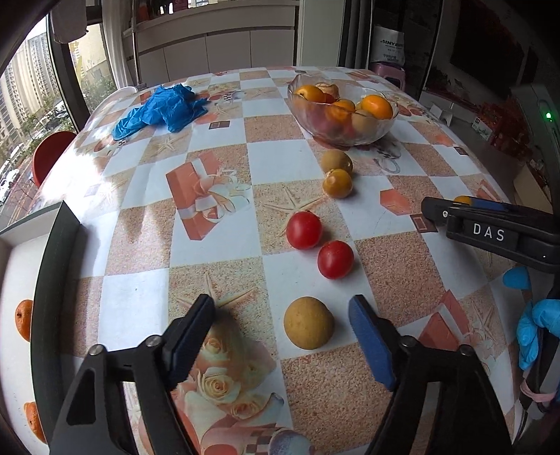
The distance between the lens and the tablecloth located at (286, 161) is twenty centimetres.
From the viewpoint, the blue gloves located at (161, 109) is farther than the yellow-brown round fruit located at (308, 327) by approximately thirteen centimetres.
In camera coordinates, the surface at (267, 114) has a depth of twenty-six centimetres.
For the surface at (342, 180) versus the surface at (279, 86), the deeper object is the surface at (279, 86).
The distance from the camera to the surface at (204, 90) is thirty-three centimetres.
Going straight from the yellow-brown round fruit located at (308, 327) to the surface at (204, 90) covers forty-two centimetres.
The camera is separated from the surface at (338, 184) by sixteen centimetres.
